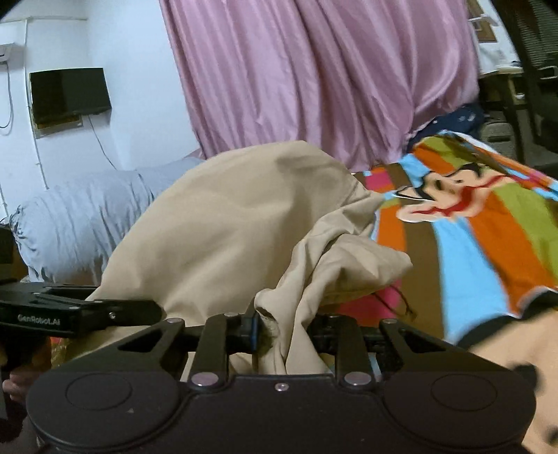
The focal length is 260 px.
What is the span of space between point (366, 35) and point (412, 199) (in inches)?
38.07

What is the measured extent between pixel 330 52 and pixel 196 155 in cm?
98.6

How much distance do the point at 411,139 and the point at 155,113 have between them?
1600 mm

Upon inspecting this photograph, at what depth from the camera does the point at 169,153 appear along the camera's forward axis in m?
1.58

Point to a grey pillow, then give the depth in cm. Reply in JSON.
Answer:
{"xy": [77, 220], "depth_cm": 74.9}

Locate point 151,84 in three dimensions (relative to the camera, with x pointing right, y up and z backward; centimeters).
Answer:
(-91.2, 108.9, -140.6)

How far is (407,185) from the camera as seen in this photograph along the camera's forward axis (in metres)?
0.73

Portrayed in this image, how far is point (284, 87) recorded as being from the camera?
1.04 m

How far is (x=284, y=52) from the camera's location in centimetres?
99.5

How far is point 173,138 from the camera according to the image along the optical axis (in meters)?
1.52

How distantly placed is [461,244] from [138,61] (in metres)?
2.13

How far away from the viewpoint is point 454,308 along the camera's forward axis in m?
0.27

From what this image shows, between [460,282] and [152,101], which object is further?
[152,101]

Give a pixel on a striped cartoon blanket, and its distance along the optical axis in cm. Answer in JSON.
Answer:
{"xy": [488, 223], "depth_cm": 34.7}

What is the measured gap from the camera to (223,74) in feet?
3.81

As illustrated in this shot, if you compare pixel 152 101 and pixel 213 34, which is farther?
pixel 152 101

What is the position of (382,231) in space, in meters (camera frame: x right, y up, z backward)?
(0.220, 0.023, -0.548)

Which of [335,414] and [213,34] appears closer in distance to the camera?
[335,414]

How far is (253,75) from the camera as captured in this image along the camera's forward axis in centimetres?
104.6

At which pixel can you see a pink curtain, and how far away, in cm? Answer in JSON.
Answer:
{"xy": [314, 77], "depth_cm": 103.8}
